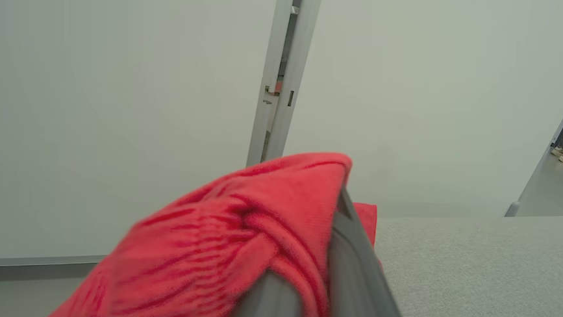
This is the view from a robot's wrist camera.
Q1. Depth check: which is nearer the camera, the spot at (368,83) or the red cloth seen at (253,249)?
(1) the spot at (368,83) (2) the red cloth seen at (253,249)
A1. (2)

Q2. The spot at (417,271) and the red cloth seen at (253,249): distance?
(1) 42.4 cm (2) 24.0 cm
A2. (1)

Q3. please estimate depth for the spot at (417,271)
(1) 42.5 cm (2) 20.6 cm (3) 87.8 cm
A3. (1)

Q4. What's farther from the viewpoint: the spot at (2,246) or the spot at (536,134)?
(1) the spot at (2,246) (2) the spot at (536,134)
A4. (2)

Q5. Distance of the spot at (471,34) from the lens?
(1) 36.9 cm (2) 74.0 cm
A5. (2)

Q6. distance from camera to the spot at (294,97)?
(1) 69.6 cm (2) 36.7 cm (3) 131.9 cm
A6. (1)

